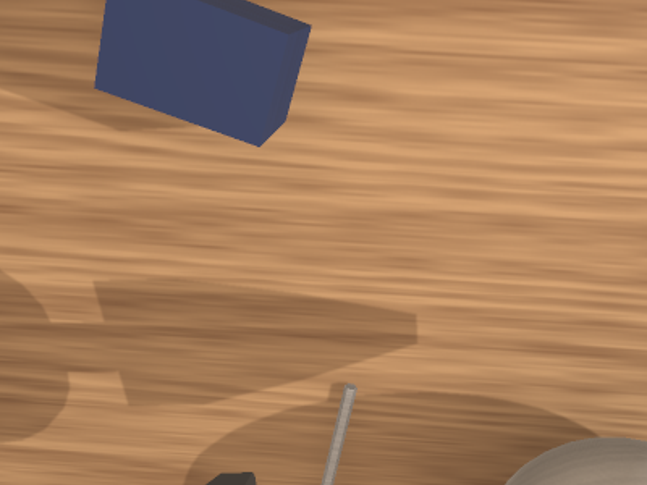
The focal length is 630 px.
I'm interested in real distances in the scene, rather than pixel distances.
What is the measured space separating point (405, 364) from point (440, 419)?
0.020 metres

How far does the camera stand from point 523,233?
0.469 feet

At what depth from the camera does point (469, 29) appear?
5.08 inches

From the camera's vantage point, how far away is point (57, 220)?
16.0 centimetres

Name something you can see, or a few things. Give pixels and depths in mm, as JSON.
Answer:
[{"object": "block", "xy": [199, 54], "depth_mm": 116}]

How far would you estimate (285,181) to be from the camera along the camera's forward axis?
147mm

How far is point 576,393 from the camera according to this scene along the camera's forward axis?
15.6 centimetres

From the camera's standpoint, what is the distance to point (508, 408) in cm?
16.1

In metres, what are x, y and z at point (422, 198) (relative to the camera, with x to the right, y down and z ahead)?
(0.023, -0.010, 0.144)

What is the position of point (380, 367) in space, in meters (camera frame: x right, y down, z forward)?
(0.015, 0.033, 0.162)

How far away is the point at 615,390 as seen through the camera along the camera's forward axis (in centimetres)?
15.4

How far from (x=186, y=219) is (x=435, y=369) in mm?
72

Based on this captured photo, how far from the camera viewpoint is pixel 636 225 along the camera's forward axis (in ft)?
0.452
